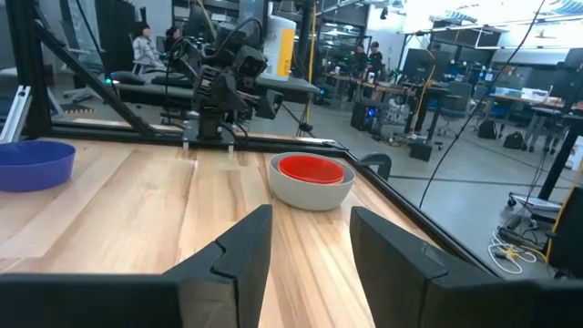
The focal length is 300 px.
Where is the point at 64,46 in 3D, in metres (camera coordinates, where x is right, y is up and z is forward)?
(-0.454, 0.241, 0.589)

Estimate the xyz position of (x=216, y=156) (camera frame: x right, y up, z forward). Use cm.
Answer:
(-16.9, 2.2, 68.5)

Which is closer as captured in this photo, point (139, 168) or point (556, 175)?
point (139, 168)

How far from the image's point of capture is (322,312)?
0.312 m

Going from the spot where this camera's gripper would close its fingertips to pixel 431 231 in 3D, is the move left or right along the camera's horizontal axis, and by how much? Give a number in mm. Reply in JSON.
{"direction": "right", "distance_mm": 226}

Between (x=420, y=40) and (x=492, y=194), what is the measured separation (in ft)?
9.421

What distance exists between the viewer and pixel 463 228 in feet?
8.076

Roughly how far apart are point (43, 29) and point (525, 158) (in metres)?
6.506

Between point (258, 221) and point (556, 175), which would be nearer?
point (258, 221)

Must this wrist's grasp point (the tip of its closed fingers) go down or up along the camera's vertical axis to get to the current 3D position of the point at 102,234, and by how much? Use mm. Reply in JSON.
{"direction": "down", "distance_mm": 68}

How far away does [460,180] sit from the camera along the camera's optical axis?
3593 mm

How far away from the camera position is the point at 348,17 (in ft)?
16.849

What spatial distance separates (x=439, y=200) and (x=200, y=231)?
3.011m

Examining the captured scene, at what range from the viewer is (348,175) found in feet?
1.821

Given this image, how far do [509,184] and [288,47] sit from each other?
3.930 m

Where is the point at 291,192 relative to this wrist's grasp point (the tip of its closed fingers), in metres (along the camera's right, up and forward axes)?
(-0.006, -0.027, 0.391)

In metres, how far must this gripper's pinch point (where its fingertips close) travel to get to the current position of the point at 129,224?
0.371

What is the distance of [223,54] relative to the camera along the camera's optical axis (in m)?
0.596

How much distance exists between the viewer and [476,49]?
489.4 cm

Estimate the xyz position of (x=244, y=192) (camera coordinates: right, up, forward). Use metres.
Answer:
(-0.082, -0.049, 0.539)

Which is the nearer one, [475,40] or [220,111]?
[220,111]

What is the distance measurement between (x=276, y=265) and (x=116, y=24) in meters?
3.814

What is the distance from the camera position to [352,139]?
4.531 meters

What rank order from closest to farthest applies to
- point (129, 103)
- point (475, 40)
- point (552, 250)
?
point (129, 103), point (552, 250), point (475, 40)

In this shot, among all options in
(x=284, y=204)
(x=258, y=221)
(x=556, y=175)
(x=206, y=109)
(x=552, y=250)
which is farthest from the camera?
(x=556, y=175)

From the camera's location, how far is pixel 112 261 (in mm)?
328

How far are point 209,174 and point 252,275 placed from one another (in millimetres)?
536
